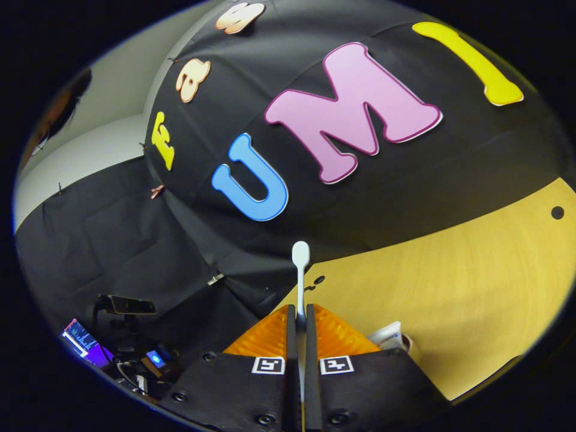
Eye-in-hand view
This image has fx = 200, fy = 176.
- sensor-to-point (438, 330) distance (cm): 21.2
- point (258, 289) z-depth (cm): 98.8
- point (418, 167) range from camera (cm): 38.0
